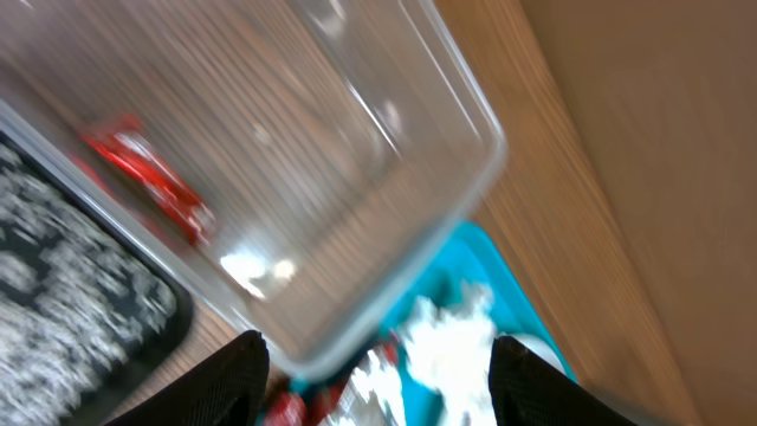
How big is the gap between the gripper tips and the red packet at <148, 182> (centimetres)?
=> Around 18.4 cm
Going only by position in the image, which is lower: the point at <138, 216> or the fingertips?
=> The fingertips
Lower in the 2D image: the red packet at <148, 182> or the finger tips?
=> The finger tips
